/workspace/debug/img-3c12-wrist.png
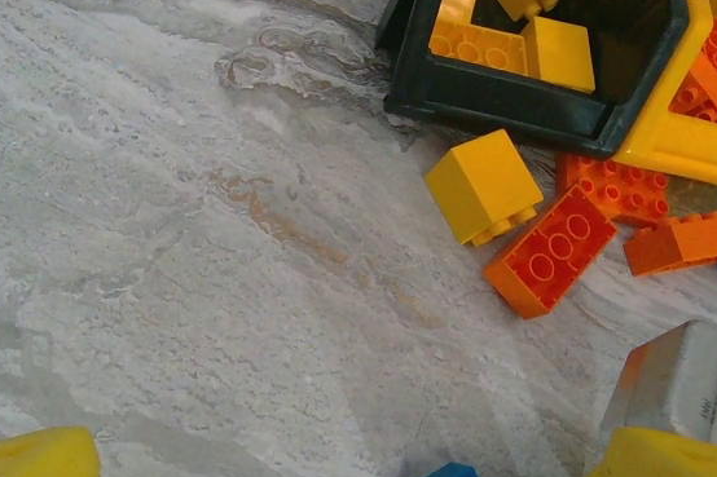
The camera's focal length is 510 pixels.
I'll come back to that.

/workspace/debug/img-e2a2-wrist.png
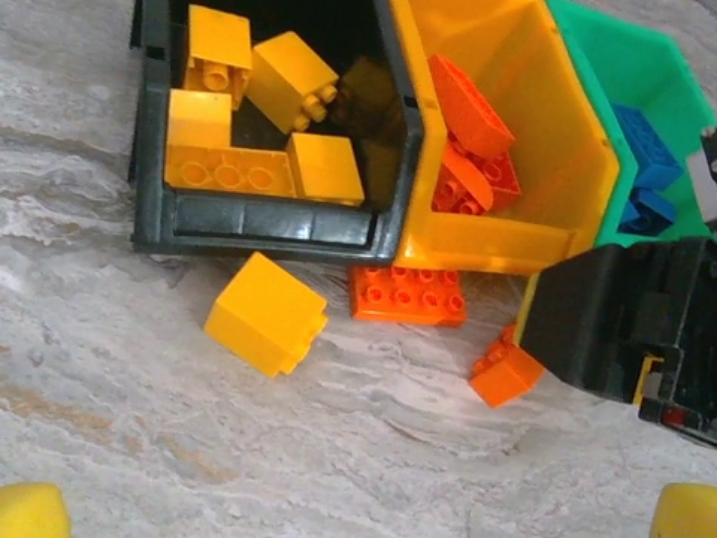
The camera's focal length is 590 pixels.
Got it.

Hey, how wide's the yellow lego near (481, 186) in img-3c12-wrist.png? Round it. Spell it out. Four centimetres
